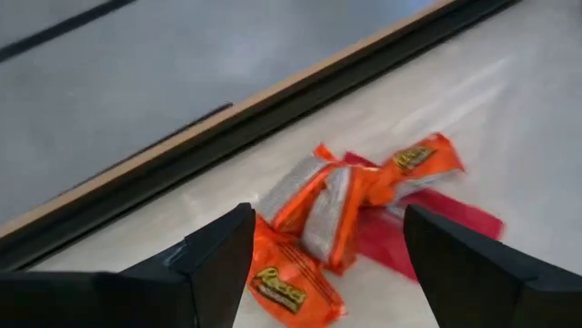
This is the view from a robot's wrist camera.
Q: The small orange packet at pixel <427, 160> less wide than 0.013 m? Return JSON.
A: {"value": false}
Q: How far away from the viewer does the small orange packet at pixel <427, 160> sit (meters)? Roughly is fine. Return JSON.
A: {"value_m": 0.18}
